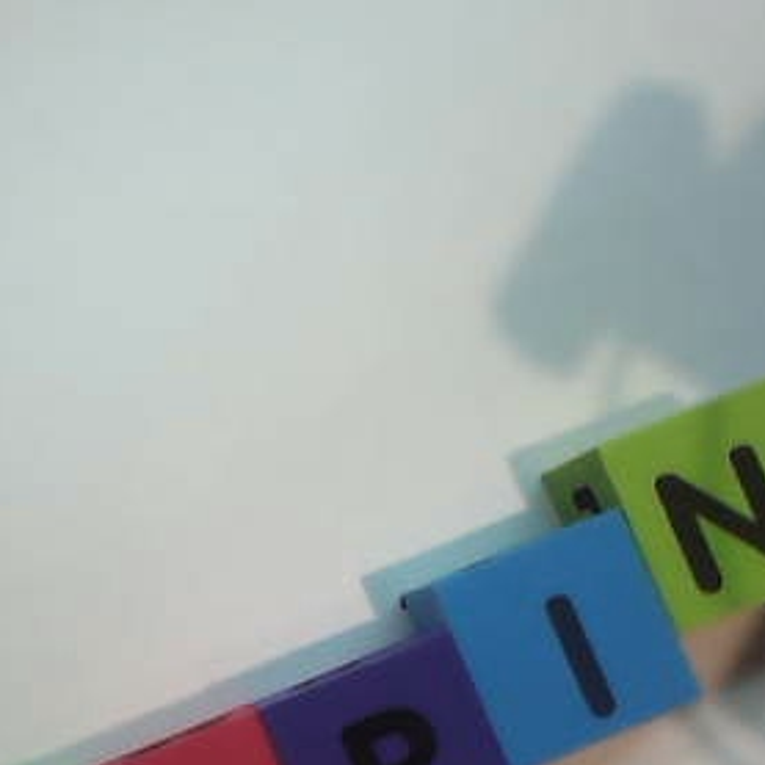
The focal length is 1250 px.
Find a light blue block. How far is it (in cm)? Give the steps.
Position in the image: (562, 631)
Opposite edges: (512, 551), (593, 741)
Size in the image = √((593 − 512)² + (741 − 551)²) = 207 px
Physical size ≈ 4.9 cm
Distance from the camera = focal length × physical size / size in the image = 1250 × 4.9 / 207 = 29.6 cm
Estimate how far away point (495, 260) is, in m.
0.364
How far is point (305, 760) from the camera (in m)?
0.300
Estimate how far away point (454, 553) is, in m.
0.356
